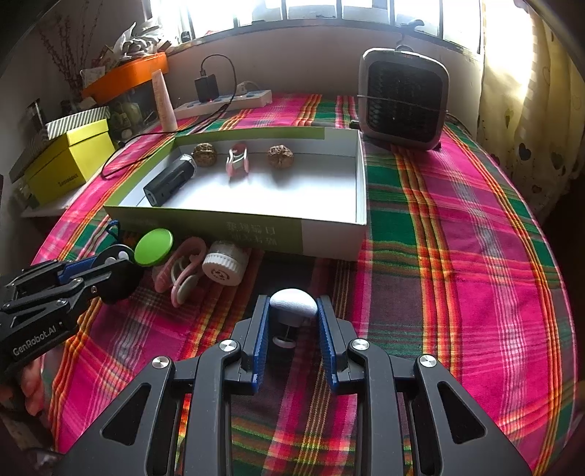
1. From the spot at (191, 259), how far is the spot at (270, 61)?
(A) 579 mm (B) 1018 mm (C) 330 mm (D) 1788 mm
(A) 579 mm
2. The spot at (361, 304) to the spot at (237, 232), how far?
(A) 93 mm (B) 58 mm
(A) 93 mm
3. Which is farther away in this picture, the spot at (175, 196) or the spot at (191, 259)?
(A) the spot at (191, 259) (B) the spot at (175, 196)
(B) the spot at (175, 196)
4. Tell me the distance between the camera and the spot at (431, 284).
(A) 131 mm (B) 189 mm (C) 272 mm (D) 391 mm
(A) 131 mm
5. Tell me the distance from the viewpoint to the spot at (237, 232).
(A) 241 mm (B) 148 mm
(B) 148 mm
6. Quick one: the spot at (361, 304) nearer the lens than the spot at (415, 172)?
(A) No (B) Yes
(B) Yes
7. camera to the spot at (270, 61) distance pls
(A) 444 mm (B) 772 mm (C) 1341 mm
(A) 444 mm
